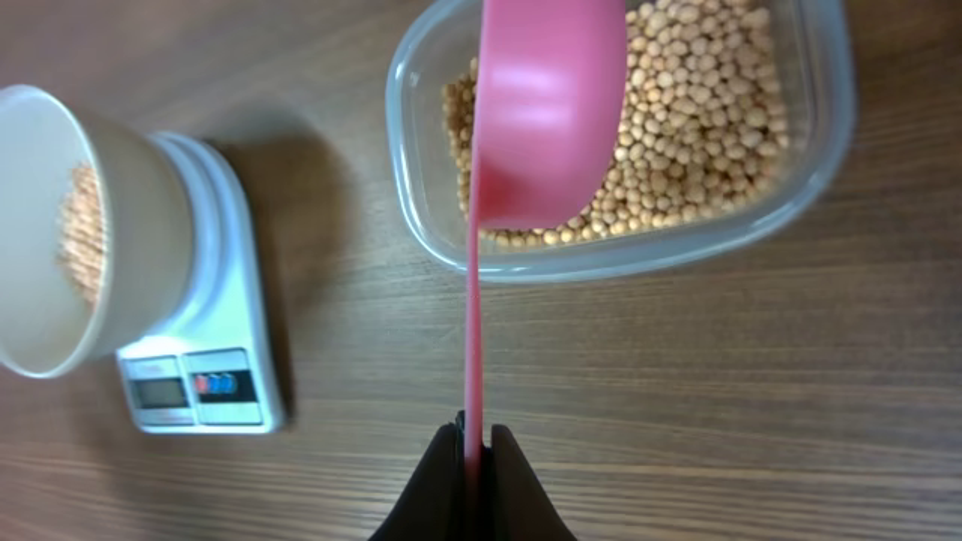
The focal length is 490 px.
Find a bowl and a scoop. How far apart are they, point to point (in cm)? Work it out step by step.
Bowl: pixel (62, 331), depth ≈ 32.9 cm
Scoop: pixel (552, 62), depth ≈ 11.1 cm
Offset in the image plane ≈ 31.3 cm
Depth offset = 32.9 - 11.1 = 21.8 cm
Straight-line distance = √(offset in the image plane² + depth offset²) = √(31.3² + 21.8²) = 38.1 cm
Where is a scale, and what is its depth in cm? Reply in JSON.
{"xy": [199, 367], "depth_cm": 34.6}
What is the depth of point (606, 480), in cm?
24.9
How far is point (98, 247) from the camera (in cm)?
31.7
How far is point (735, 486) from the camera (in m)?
0.224
